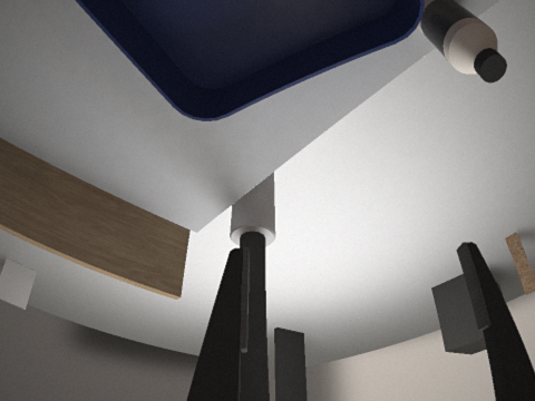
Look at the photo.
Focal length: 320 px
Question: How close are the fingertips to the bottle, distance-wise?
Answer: 9.5 in

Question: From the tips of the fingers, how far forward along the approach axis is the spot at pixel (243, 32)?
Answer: 11.4 in

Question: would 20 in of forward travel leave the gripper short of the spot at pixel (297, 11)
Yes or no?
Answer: No

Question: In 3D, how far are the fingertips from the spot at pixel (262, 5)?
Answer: 11.5 in

